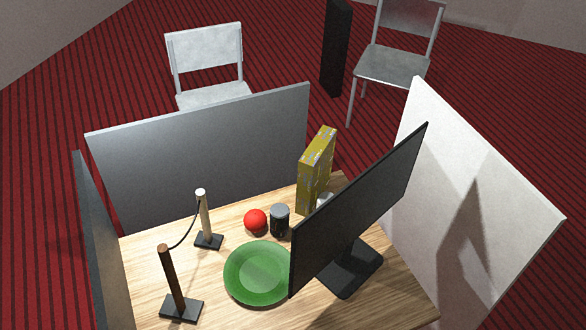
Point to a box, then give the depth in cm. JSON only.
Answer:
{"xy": [314, 170], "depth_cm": 142.8}

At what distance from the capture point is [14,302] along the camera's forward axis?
2186 millimetres

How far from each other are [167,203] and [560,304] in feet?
6.713

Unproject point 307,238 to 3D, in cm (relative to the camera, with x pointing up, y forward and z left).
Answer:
(-17.7, 107.6, -3.6)

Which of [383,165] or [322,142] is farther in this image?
[322,142]

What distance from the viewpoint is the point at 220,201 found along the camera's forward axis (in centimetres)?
214.0

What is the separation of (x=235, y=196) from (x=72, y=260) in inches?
38.63

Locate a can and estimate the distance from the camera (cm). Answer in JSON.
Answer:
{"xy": [279, 220], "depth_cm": 145.0}

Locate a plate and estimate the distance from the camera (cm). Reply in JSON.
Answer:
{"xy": [258, 273], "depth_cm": 143.1}

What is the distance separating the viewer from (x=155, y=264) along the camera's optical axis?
1.442 meters

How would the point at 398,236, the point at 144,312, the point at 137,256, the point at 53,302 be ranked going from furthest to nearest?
the point at 53,302 > the point at 398,236 > the point at 137,256 > the point at 144,312

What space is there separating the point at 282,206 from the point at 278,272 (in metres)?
0.214

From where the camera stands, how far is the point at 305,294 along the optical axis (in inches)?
54.71

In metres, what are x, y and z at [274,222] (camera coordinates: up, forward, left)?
(-0.192, 1.468, 0.062)

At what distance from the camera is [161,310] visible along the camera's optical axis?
4.340 ft

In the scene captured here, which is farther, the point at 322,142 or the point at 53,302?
the point at 53,302

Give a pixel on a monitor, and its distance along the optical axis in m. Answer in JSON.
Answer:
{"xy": [350, 222], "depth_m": 1.248}

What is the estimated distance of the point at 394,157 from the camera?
1.215 metres

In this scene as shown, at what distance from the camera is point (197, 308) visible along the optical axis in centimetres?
133.0

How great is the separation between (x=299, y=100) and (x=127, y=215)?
2.959 ft

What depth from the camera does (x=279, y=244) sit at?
58.65 inches
